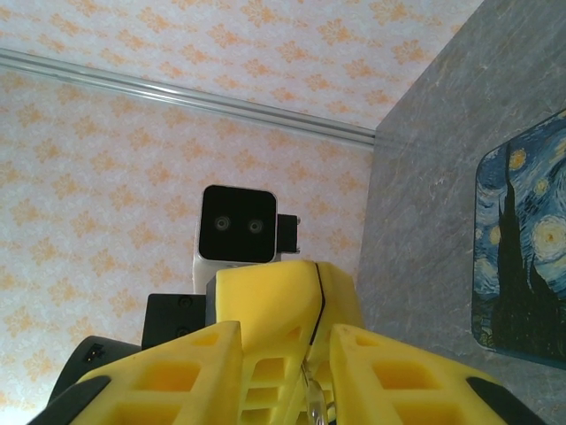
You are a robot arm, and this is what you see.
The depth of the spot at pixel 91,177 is 75.9 cm.
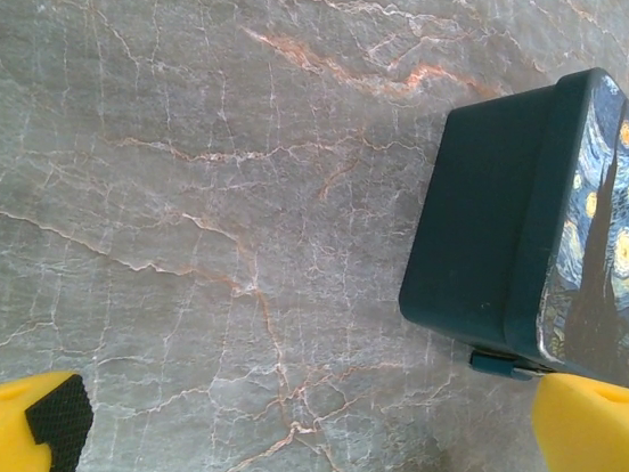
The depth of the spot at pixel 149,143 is 15.6 cm.
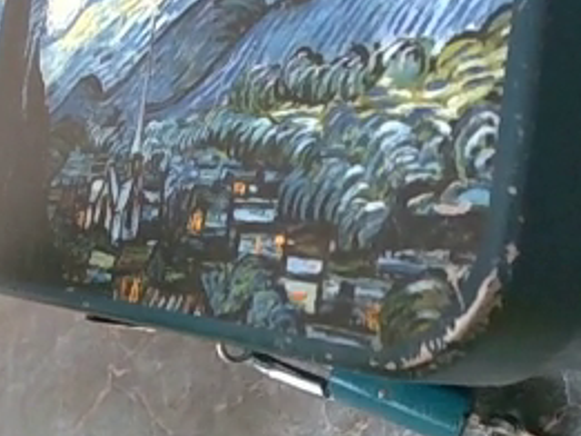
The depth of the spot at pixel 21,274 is 16.4 cm.
